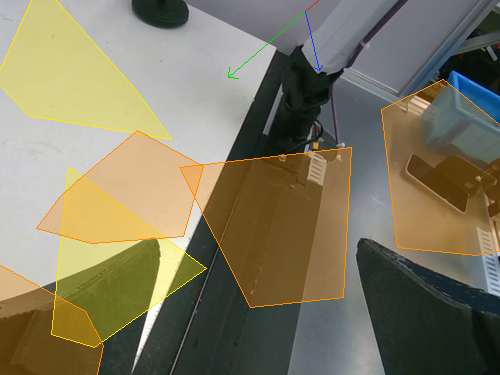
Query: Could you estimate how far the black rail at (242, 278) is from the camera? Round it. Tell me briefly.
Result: Estimated at 43 centimeters.
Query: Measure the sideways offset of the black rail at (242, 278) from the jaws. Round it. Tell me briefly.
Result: Approximately 2 centimeters left.
